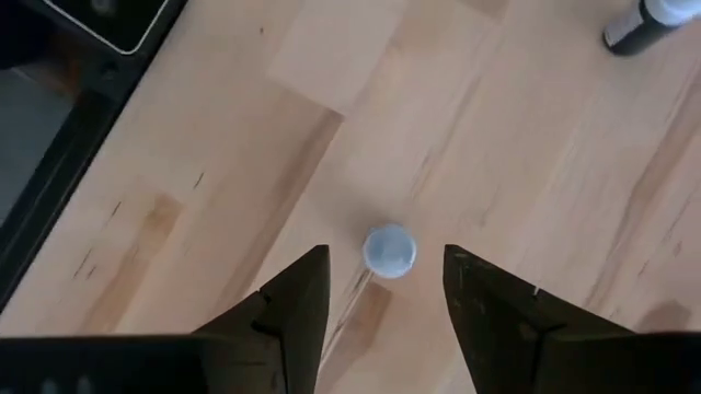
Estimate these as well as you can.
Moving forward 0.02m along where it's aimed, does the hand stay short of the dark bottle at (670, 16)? Yes
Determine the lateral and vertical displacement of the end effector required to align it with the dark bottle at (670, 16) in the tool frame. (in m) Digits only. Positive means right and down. (+0.103, -0.072)
